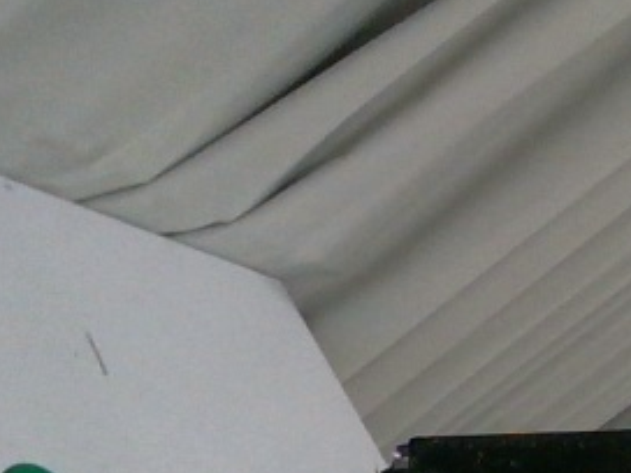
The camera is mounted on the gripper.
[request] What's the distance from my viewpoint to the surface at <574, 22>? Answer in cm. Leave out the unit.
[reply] 78.1
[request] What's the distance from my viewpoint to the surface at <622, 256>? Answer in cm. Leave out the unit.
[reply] 122.0
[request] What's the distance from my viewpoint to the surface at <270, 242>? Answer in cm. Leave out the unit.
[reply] 92.5
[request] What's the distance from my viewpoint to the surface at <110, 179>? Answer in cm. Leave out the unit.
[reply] 76.5
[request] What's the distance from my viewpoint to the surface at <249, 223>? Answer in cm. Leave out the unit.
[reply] 88.5
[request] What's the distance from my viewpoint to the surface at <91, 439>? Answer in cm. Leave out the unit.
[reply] 60.3
